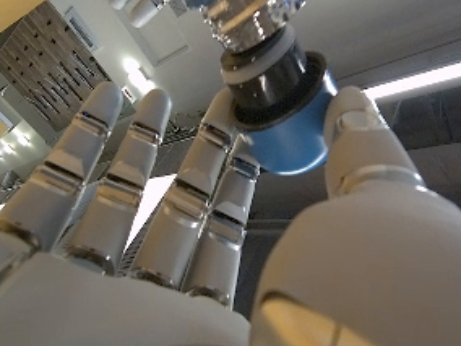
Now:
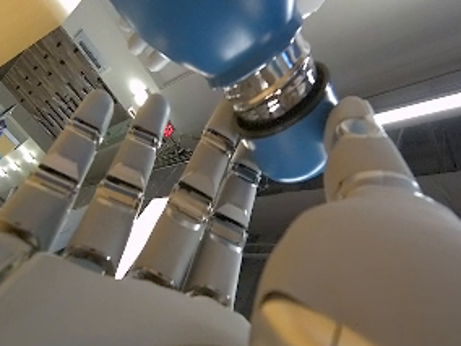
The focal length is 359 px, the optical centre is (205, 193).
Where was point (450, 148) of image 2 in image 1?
[447, 120]
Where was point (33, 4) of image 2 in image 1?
out of view
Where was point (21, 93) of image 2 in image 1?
[13, 74]
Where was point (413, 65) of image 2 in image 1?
[410, 36]
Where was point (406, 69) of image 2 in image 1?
[404, 40]
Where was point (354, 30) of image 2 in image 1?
[351, 0]
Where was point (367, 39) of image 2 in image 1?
[364, 10]
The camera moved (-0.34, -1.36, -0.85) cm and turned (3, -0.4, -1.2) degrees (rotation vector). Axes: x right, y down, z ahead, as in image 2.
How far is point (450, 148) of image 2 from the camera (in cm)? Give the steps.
In image 1: (447, 120)
Lens distortion: small, but non-square pixels can throw off triangulation
Depth ≈ 333.5 cm
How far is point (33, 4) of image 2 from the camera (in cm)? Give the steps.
In image 1: out of view, so can't triangulate
Depth ≈ 83.9 cm
